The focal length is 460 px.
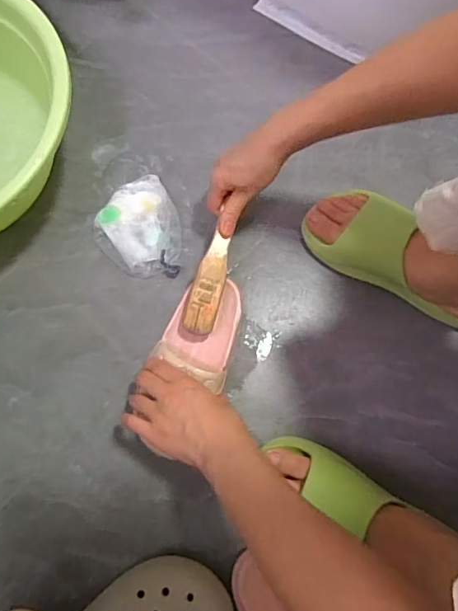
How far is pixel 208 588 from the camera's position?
47.8cm

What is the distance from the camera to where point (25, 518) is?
20.20 inches

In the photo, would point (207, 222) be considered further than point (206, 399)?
Yes

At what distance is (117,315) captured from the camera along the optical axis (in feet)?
1.922

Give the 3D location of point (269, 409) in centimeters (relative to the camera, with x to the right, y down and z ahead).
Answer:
(4.5, 12.6, 56.8)

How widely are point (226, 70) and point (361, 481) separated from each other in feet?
1.919

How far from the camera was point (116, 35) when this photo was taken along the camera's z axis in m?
0.700

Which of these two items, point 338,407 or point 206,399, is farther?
point 338,407

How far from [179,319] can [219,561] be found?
274mm

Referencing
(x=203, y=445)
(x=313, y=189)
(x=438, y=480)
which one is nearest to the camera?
(x=203, y=445)

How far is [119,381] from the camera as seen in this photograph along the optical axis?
1.843 feet

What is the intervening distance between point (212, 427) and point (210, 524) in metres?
0.163

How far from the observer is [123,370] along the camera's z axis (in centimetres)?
56.7

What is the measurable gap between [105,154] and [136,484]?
439mm

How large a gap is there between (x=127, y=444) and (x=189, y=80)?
523 mm

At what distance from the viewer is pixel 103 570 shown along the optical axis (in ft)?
1.653

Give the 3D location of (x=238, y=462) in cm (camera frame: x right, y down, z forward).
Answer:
(0.5, 13.3, 39.5)

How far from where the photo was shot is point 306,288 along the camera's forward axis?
0.617m

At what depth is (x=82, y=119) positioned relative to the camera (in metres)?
0.652

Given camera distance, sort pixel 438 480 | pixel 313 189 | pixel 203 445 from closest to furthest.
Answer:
pixel 203 445 < pixel 438 480 < pixel 313 189

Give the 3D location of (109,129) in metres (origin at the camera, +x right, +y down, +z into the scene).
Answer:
(-0.177, -0.252, 0.654)

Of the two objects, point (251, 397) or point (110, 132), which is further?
point (110, 132)

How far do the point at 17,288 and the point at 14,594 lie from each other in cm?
35.4
